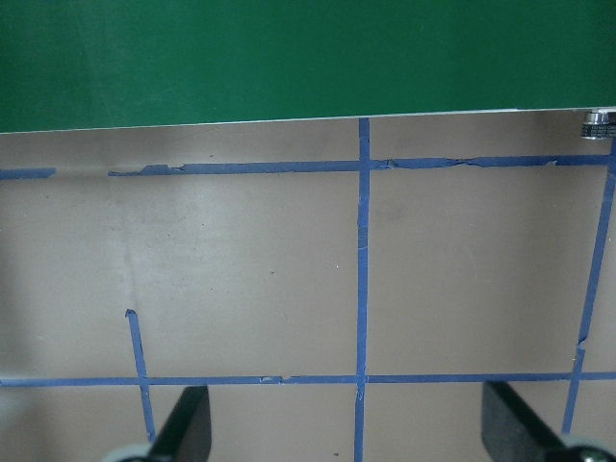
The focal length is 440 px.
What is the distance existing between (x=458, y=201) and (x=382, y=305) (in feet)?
0.435

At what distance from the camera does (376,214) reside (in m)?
0.442

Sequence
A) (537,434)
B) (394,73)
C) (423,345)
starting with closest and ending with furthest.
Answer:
(537,434) < (394,73) < (423,345)

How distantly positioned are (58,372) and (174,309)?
161 mm

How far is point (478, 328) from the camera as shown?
476 millimetres

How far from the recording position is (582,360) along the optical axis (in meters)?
0.484

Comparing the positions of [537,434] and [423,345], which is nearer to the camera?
[537,434]

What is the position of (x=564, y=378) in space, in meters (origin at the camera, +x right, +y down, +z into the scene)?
(0.278, 0.167, 0.491)

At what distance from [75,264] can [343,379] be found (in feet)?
1.023

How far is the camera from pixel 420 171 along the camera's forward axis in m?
0.429

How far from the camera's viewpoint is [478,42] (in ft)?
1.083

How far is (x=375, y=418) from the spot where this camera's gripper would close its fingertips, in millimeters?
389

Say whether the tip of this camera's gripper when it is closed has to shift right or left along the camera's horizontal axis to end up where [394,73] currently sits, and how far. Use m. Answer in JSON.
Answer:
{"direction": "right", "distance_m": 0.050}

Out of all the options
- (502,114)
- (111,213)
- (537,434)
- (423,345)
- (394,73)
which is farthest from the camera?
(423,345)

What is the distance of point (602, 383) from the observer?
492mm

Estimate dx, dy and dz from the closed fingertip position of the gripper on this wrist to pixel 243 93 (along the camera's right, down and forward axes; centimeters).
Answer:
(-6.5, -16.3, 18.2)

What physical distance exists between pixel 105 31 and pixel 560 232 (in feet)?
1.460

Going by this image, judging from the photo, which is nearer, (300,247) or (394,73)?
(394,73)

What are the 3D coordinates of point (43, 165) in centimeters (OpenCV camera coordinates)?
(-26.4, -6.2, 43.3)

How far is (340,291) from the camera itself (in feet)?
1.529

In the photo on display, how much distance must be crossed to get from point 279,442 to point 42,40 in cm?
46.6

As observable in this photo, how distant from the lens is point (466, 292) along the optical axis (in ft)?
1.521

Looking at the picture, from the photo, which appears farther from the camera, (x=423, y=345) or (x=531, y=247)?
(x=423, y=345)

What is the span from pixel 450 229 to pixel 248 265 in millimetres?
208

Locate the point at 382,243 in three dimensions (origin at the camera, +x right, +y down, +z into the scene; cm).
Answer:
(7.0, 1.6, 45.1)

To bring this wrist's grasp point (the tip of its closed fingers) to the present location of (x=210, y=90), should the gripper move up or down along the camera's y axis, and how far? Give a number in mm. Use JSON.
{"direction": "up", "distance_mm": 165}

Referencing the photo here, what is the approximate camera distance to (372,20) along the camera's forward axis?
32.8cm
